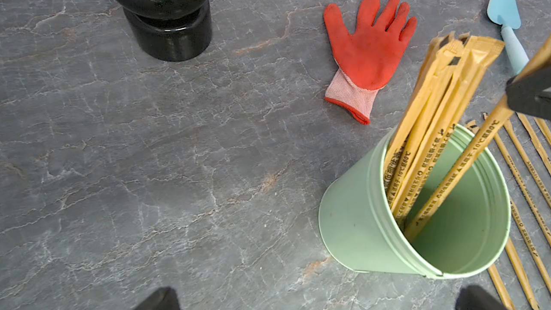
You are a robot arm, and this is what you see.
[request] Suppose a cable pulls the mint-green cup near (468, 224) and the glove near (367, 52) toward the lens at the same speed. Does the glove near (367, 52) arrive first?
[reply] No
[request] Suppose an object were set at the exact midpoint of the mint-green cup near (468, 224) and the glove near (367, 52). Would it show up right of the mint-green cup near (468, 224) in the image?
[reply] No
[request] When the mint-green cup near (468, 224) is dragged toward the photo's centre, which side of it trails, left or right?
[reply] Right
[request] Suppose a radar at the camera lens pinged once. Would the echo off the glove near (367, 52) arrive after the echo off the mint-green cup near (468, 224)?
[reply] Yes
